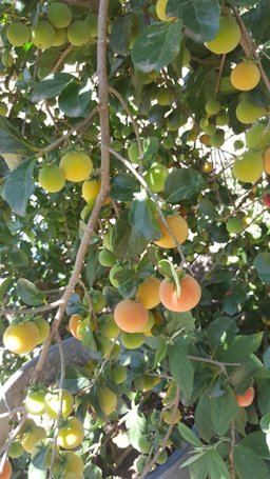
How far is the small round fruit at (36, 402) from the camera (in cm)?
75.0
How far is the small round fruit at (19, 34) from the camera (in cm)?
83.6
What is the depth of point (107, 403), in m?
0.906
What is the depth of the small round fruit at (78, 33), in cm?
81.9
